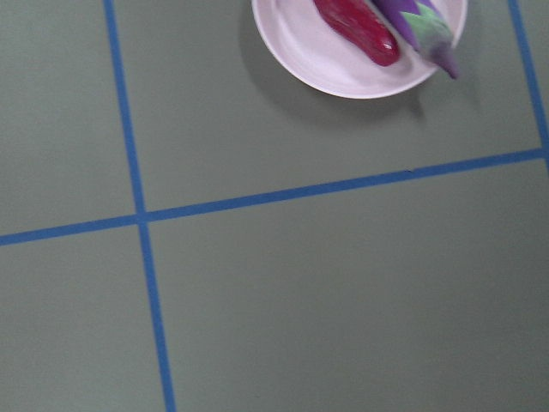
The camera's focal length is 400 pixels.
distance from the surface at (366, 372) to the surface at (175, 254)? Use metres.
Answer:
Around 0.218 m.
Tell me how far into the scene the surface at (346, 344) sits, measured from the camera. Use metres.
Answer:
Around 0.383 m.
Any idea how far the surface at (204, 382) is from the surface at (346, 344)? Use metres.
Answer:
Around 0.142 m.
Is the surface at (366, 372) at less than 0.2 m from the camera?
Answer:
No.
